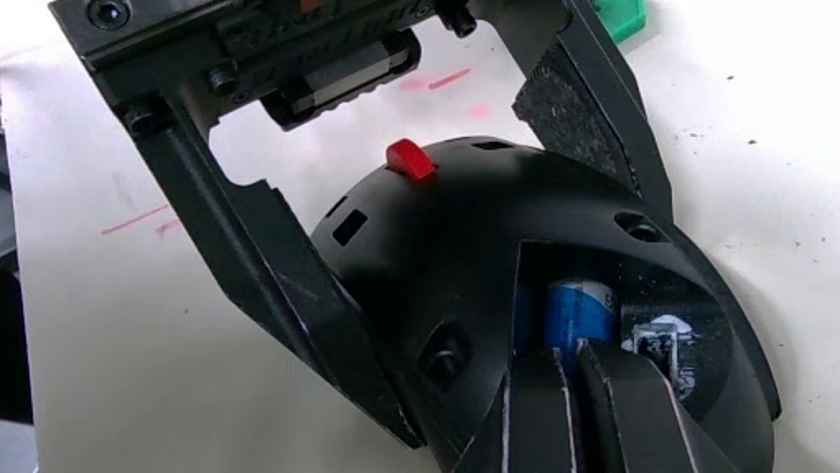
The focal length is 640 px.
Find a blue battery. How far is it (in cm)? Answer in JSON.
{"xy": [582, 305], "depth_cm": 10.1}
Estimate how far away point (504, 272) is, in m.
0.104
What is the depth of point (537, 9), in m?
0.129
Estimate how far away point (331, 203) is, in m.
0.162
